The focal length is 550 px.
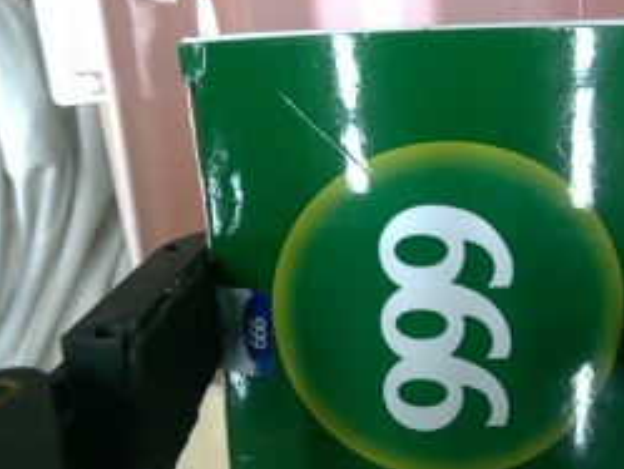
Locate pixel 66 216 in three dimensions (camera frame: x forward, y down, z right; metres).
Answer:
(0.358, -0.011, -0.150)

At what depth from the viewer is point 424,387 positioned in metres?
0.085

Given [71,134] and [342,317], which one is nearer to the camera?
[342,317]

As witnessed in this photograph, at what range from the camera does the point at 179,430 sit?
0.265ft

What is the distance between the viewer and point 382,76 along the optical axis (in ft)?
0.248

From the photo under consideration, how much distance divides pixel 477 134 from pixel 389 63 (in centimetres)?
1.6

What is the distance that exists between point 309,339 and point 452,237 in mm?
28

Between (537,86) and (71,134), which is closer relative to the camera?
(537,86)

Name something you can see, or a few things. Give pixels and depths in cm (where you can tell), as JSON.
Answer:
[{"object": "pink box", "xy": [269, 3]}, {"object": "green carton", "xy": [444, 292], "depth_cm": 8.1}]

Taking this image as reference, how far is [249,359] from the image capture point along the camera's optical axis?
91 millimetres

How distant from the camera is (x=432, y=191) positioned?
0.078 meters

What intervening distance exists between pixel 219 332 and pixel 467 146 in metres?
0.050

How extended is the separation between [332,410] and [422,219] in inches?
1.38

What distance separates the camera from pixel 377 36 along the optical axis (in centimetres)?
7.4

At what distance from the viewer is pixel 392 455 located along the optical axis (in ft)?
0.292

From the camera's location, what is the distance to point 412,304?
82mm

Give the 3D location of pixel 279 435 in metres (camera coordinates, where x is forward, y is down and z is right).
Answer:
(0.093, 0.034, -0.005)
